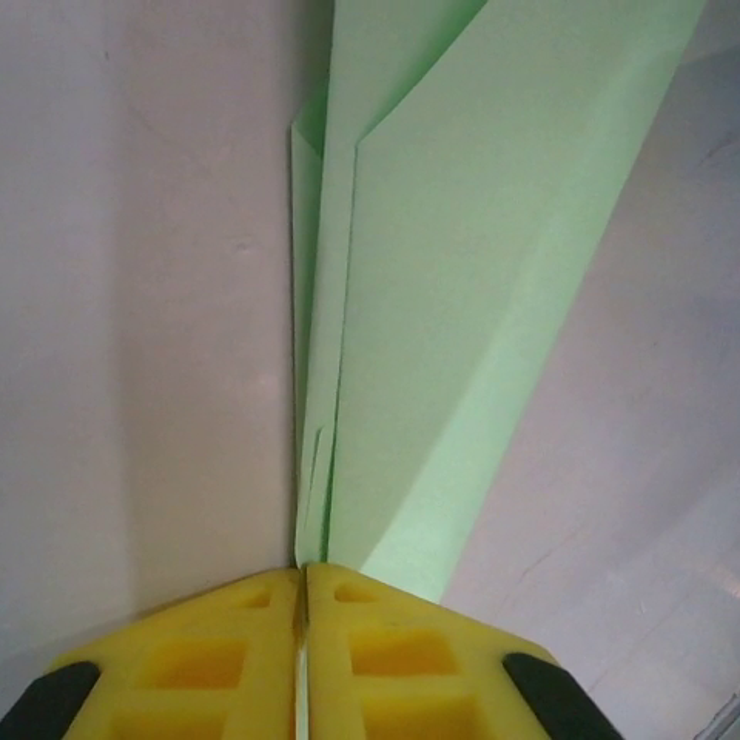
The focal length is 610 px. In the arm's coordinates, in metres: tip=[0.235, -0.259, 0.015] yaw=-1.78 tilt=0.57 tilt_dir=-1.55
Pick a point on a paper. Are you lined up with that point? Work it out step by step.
Paper: at (486, 131)
Where the gripper would land: (299, 593)
Offset right in the picture ≈ 0.028 m
Offset up in the picture ≈ 0.067 m
Picture right, in the arm's axes = (cos(yaw), sin(yaw)) = (cos(-1.78), sin(-1.78)) = (-0.208, -0.978)
Picture up, in the arm's axes = (-sin(yaw), cos(yaw)) = (0.978, -0.208)
Move = offset right · picture right + offset up · picture up = 0.028 · (-0.208, -0.978) + 0.067 · (0.978, -0.208) = (0.060, -0.041) m
Goal = tip + move = (0.235, -0.259) + (0.060, -0.041) = (0.295, -0.300) m
Length of the move = √(0.060² + (-0.041)²) = 0.073 m
Lined up (within 0.02 m)? 0.073 ≥ 0.02, so no
